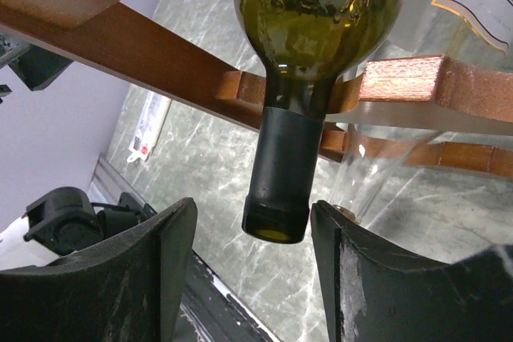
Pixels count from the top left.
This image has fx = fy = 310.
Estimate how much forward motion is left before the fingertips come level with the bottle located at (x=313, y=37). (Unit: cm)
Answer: 3.4 cm
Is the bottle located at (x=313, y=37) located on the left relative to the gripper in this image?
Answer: No
